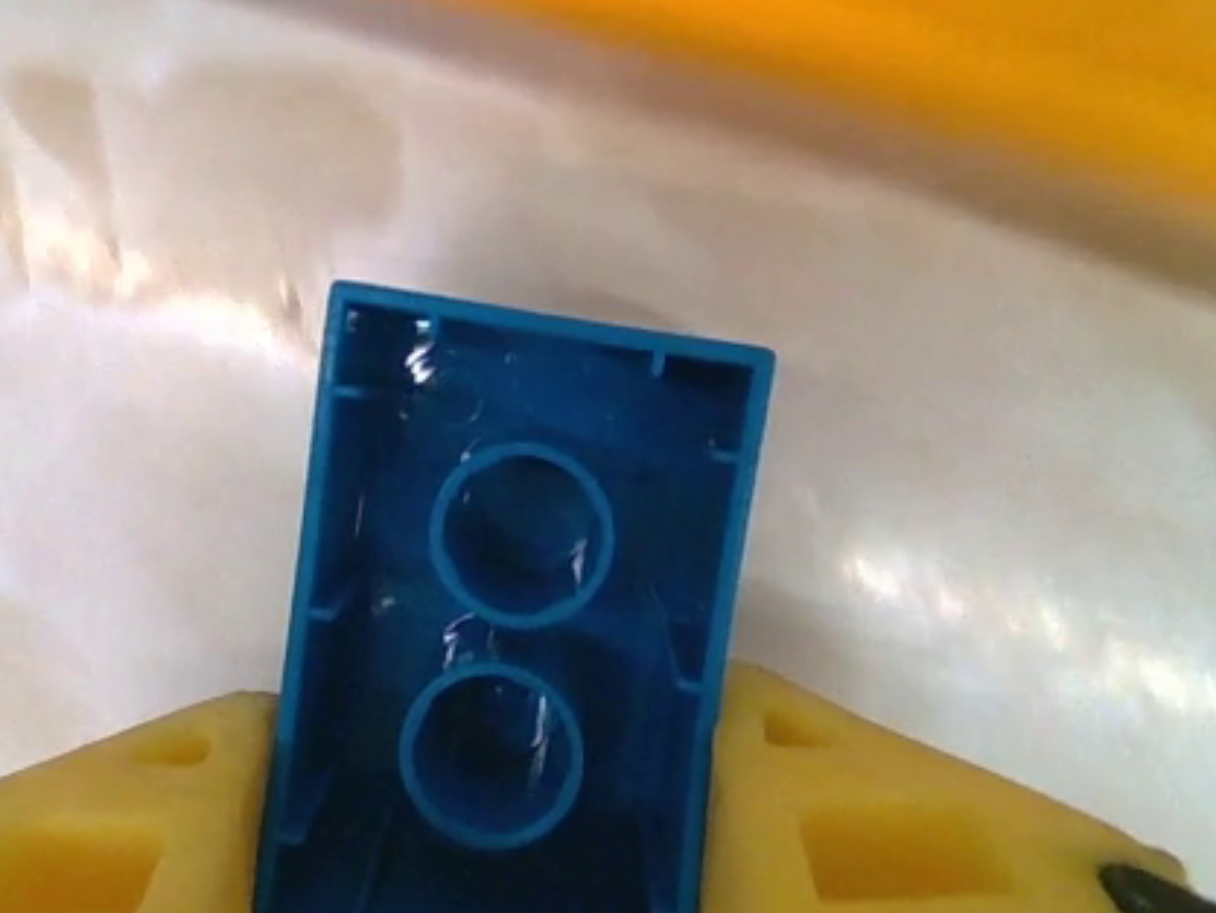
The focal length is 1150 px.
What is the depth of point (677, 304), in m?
0.104
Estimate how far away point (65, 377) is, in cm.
11.0
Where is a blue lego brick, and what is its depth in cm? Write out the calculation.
Location: (532, 485)
Endpoints: (292, 620), (722, 679)
Size in pixels = √((722 − 292)² + (679 − 620)²) = 434 px
Real size ≈ 3.1 cm
Distance from the camera = focal length × real size ÷ size in pixels = 1150 × 3.1 ÷ 434 = 8.2 cm
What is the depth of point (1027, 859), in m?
0.064
